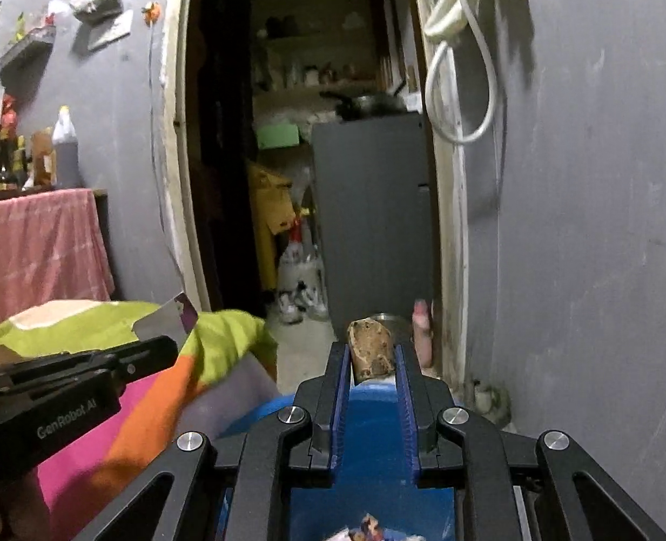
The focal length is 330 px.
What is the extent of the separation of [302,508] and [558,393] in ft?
1.742

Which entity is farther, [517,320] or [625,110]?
[517,320]

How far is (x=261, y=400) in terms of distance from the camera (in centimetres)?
37.1

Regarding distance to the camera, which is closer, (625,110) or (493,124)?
(625,110)

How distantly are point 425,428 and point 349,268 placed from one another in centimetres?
111.8

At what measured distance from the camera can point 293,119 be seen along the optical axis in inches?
73.95

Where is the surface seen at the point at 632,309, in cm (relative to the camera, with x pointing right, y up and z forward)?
(42.0, -5.8, 32.5)

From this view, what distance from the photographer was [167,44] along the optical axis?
66.3 centimetres

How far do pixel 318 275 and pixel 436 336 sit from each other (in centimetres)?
86.6

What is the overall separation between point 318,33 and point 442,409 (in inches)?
89.11

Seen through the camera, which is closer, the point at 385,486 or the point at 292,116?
the point at 385,486

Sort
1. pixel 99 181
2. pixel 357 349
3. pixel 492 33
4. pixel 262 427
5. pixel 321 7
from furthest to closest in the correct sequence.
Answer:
pixel 321 7, pixel 99 181, pixel 492 33, pixel 357 349, pixel 262 427

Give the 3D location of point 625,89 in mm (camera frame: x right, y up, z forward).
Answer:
(387, 248, 264)

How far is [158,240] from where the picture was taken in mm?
803

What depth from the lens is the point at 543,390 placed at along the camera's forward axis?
0.591 m

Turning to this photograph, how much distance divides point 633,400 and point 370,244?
958mm

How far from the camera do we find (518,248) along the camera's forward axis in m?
0.678

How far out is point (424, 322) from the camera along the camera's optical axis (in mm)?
1032

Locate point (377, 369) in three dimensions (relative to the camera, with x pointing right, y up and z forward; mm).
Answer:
(16, -36, 116)

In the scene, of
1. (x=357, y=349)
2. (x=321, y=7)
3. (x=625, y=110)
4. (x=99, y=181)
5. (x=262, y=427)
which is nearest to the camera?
(x=262, y=427)

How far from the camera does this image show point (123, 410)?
0.208 meters

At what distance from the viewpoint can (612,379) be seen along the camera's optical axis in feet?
1.201

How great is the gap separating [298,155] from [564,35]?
1.626 metres
